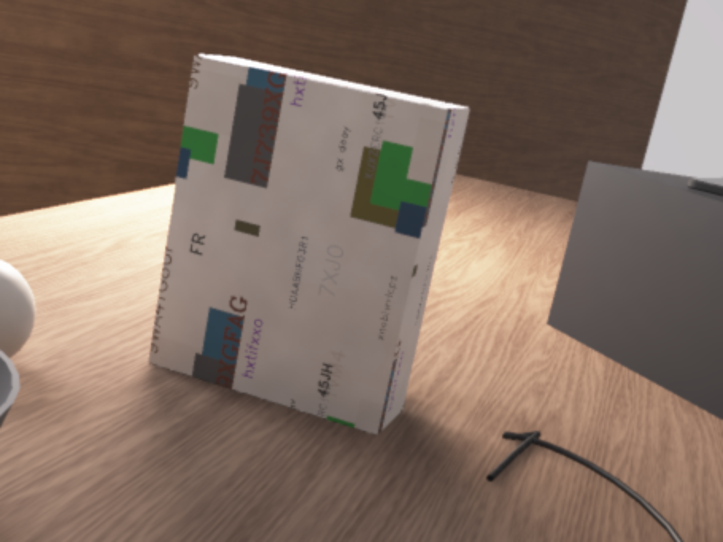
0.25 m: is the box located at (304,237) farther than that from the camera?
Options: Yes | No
Yes
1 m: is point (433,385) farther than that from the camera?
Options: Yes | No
No
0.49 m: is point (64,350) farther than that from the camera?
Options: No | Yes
Yes
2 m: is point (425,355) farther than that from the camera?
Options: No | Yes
No
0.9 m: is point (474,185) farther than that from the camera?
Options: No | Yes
Yes
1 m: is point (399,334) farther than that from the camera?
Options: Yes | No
No
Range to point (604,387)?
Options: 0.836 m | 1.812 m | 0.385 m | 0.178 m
0.836 m
